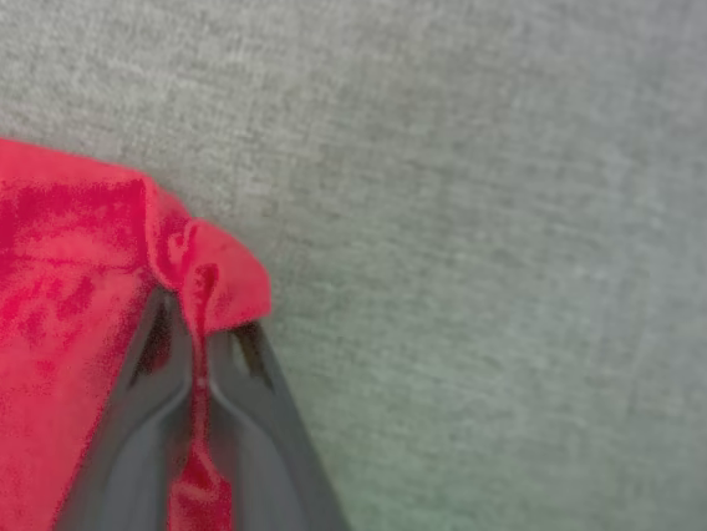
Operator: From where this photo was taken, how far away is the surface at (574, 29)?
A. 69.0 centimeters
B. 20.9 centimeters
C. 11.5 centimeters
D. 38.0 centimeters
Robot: C. 11.5 centimeters
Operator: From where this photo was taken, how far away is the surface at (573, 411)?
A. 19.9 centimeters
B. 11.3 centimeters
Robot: B. 11.3 centimeters
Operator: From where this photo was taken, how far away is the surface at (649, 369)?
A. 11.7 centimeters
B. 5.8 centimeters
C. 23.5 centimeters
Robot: A. 11.7 centimeters
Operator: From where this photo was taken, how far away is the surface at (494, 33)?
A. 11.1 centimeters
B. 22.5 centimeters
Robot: A. 11.1 centimeters
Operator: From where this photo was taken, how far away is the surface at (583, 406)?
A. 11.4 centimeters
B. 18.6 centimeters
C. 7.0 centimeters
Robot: A. 11.4 centimeters
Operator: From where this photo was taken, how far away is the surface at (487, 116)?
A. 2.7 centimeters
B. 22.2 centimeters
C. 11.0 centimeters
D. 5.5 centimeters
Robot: C. 11.0 centimeters
